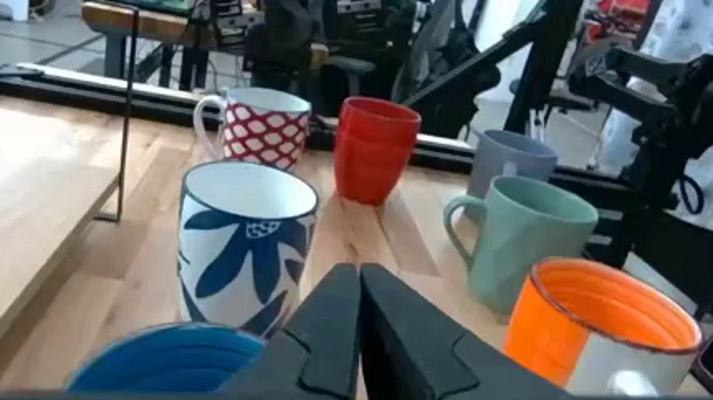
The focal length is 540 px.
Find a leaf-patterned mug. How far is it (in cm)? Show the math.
Position in the image: (257, 280)
Edges: (179, 232), (305, 259)
Apparent size = √((305 − 179)² + (259 − 232)²) = 129 px
Physical size ≈ 7.5 cm
Depth = focal length × physical size / apparent size = 540 × 7.5 / 129 = 31.4 cm
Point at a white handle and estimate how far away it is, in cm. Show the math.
Position in the image: (629, 382)
Edges: (607, 383), (650, 383)
Apparent size = 650 − 607 = 43 px
Physical size ≈ 1.9 cm
Depth = focal length × physical size / apparent size = 540 × 1.9 / 43 = 23.9 cm
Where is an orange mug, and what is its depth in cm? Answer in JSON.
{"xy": [599, 333], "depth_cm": 25.8}
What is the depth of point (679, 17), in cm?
229.1
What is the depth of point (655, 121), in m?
0.783
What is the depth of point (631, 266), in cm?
86.0
